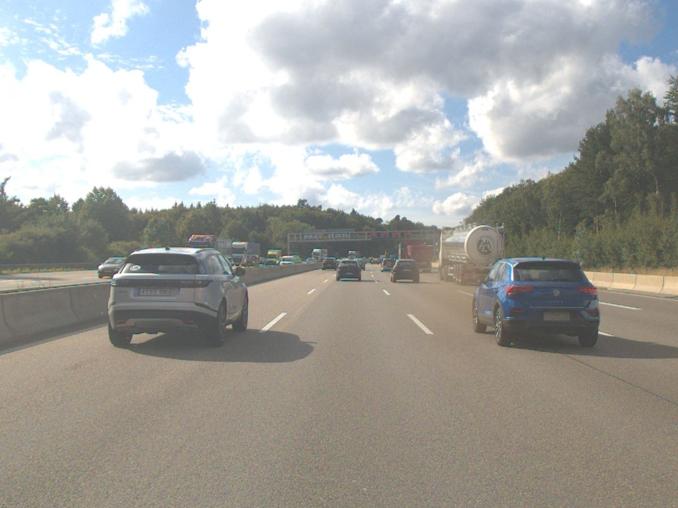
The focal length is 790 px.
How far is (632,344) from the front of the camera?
1429cm

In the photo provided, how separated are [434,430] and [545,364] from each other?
210 inches

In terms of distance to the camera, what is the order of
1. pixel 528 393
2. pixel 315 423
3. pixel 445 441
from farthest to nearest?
1. pixel 528 393
2. pixel 315 423
3. pixel 445 441

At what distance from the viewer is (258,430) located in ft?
23.5

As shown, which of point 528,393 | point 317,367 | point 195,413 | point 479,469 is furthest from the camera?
point 317,367

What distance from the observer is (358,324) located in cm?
1854

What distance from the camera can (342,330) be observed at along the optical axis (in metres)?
17.0

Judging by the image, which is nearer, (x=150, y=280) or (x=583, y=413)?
(x=583, y=413)

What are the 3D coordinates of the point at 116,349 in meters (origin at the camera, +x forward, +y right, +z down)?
(13.30, -3.70, 1.53)

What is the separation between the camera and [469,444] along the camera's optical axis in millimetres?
6581

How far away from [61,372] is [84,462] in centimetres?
498

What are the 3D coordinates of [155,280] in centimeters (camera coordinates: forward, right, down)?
(1145, -263, 36)

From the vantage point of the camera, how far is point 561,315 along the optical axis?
12.2m

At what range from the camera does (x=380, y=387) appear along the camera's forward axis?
30.9 ft

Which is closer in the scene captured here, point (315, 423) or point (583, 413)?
point (315, 423)

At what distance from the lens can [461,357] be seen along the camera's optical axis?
12.4 metres

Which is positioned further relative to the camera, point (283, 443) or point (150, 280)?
point (150, 280)

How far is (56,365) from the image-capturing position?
1134 cm

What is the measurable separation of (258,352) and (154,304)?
7.14ft

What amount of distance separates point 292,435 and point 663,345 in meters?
9.64

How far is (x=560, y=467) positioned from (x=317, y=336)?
1006 centimetres

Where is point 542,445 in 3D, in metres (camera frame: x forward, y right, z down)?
(6.64, 1.72, 1.55)

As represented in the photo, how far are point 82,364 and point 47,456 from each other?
217 inches
